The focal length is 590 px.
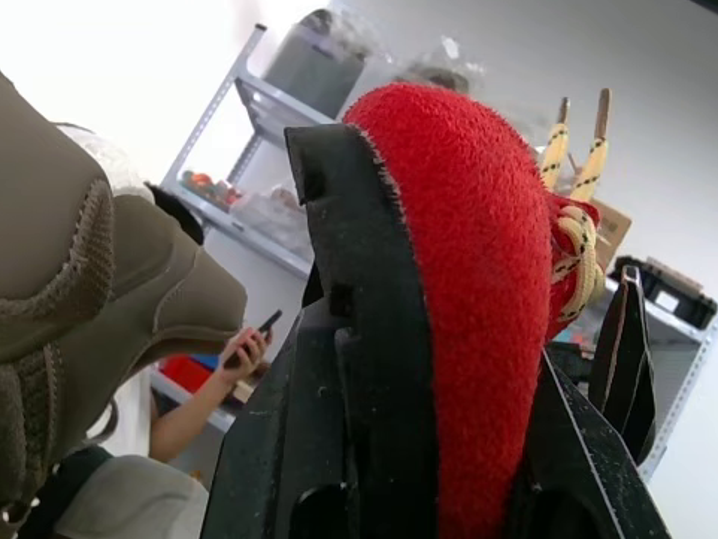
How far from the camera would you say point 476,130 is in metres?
0.075

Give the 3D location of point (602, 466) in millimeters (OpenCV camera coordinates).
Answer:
(26, 21, 64)

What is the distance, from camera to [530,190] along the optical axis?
0.071 meters

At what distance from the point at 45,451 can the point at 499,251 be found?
0.623 feet

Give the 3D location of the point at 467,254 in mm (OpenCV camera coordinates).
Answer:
(12, -2, 64)

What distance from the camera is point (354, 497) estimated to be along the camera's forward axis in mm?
62

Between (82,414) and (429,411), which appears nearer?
(429,411)

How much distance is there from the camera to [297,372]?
2.95 inches

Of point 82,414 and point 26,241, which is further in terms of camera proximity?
point 82,414

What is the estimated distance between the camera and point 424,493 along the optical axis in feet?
0.212

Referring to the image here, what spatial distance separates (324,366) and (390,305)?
0.015 meters

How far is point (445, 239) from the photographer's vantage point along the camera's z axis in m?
0.066

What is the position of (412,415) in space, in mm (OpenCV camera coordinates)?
(6, 16, 64)

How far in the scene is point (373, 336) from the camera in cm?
6.5

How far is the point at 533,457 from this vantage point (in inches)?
2.52

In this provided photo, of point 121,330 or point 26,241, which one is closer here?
point 26,241

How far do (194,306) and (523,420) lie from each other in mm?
178

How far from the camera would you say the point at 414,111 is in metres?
0.077

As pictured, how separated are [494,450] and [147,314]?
175 mm

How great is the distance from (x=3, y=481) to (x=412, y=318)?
183mm
